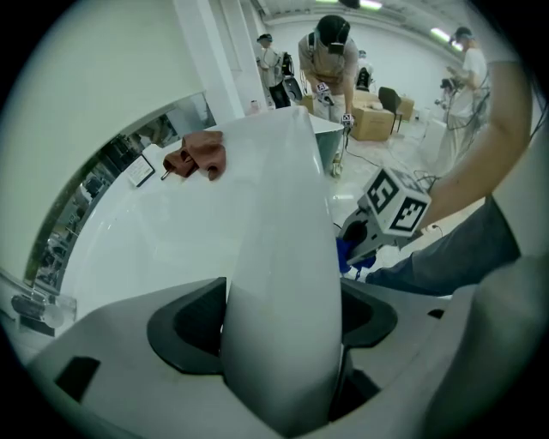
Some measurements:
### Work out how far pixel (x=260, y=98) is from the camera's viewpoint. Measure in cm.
140.3 cm

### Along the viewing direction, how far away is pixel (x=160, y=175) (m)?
0.215 m

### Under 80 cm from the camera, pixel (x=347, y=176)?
no

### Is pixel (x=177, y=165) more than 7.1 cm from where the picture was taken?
yes

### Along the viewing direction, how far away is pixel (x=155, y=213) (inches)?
6.2 in

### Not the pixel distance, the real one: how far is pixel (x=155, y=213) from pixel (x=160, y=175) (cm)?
12.0 cm

